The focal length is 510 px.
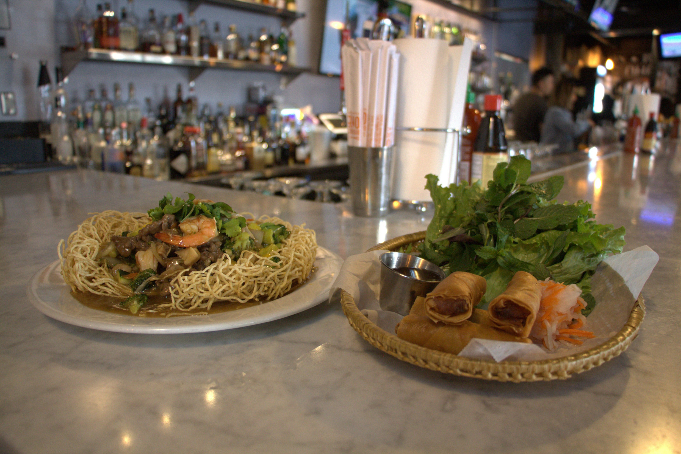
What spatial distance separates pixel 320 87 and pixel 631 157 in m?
2.52

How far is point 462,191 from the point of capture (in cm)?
88

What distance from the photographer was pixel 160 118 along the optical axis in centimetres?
322

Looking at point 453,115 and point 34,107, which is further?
point 34,107

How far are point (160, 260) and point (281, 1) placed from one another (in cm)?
338

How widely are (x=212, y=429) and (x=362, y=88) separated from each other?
0.91 m

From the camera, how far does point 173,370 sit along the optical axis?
56cm

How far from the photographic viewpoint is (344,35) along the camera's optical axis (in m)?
1.63

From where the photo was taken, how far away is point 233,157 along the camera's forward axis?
333 cm

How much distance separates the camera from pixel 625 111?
5.66 meters

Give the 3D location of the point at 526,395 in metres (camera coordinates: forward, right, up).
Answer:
(0.52, 0.19, -0.17)

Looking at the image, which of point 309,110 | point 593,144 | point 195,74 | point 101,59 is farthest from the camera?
point 593,144

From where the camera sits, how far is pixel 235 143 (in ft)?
11.1

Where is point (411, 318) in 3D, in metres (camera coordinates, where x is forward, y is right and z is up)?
(0.57, 0.08, -0.10)

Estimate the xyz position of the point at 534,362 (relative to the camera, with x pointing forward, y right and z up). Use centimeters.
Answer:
(47, 18, -13)

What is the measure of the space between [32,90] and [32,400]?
8.96ft

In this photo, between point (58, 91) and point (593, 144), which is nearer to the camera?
point (58, 91)

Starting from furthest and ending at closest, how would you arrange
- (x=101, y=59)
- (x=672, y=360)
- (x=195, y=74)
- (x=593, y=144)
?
(x=593, y=144), (x=195, y=74), (x=101, y=59), (x=672, y=360)

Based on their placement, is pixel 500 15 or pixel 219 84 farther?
pixel 500 15

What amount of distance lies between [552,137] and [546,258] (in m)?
4.30

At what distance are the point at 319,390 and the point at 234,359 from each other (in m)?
0.12

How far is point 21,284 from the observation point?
85 centimetres

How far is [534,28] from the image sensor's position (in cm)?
728
